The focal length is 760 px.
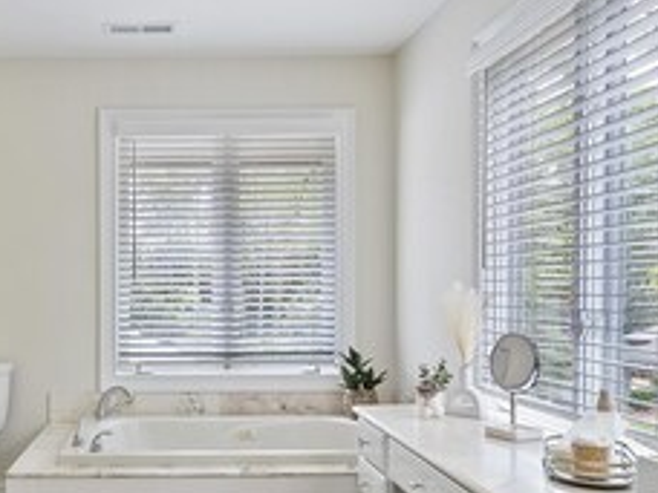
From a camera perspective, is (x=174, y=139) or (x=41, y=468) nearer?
(x=41, y=468)

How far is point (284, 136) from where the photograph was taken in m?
4.09

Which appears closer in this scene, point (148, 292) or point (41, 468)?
point (41, 468)

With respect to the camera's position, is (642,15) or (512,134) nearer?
(642,15)

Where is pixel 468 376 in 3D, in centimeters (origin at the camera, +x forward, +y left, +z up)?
(306, -50, -51)

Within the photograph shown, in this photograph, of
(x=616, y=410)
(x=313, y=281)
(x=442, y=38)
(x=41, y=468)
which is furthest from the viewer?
(x=313, y=281)

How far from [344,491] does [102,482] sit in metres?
0.94

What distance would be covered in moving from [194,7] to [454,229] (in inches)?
56.5

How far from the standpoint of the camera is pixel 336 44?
12.9 ft

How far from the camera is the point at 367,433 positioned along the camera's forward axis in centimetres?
281

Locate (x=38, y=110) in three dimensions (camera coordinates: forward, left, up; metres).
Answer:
(3.78, 1.52, 0.70)

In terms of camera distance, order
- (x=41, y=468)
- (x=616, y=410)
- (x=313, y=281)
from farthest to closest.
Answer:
(x=313, y=281) → (x=41, y=468) → (x=616, y=410)

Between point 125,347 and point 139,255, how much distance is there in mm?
497

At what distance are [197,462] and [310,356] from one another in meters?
1.24

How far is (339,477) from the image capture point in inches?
116

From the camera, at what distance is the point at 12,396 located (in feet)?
11.9

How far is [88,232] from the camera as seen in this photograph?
3.82 meters

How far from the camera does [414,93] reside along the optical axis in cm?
384

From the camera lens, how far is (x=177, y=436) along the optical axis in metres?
3.68

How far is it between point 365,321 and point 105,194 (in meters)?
1.52

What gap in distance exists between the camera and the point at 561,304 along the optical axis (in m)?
2.51

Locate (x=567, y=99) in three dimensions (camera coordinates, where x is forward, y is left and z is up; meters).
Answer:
(2.49, -0.66, 0.42)

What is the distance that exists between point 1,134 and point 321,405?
2191 millimetres
